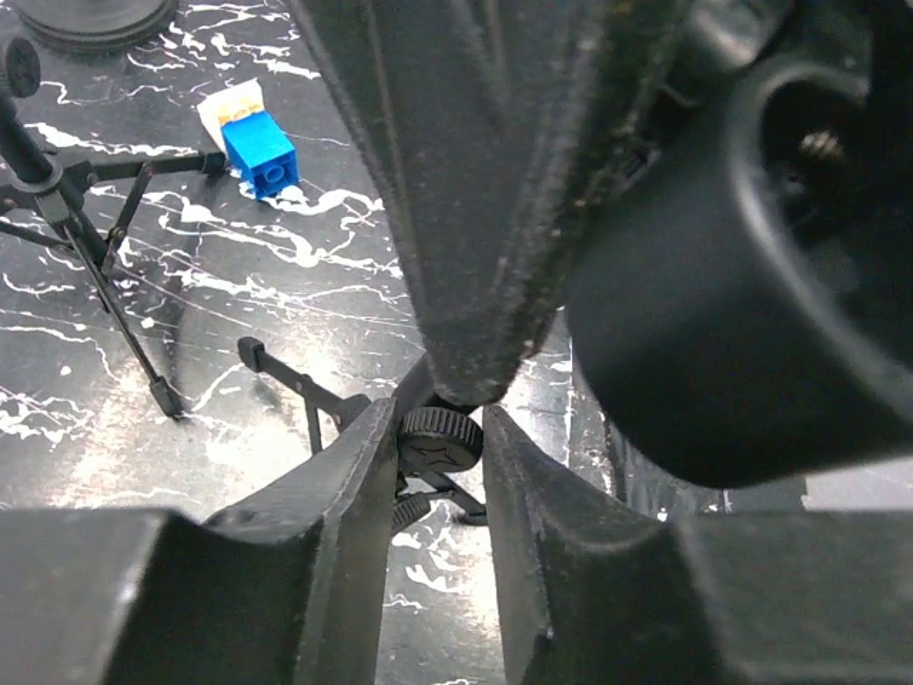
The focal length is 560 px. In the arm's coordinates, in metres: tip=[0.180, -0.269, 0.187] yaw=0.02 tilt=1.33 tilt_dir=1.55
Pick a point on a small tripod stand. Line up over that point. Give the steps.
Small tripod stand: pixel (49, 186)
Spot straight below the gripper: (438, 415)
Gap right in the picture ≈ -0.171 m
Gap up in the picture ≈ 0.126 m
Picture right, in the arm's axes = (cos(yaw), sin(yaw)) = (cos(0.02), sin(0.02)) = (1.000, 0.020)
Picture up, in the arm's axes = (-sin(yaw), cos(yaw)) = (-0.020, 1.000)
Move = gap right * picture right + gap up * picture up = -0.171 * (1.000, 0.020) + 0.126 * (-0.020, 1.000) = (-0.174, 0.123) m
Goal = tip + move = (0.180, -0.269) + (-0.174, 0.123) = (0.006, -0.146) m
Length of the move = sqrt((-0.174)^2 + 0.123^2) = 0.213 m
Lined up before moving (within 0.02 m)? 0.213 >= 0.02, so no
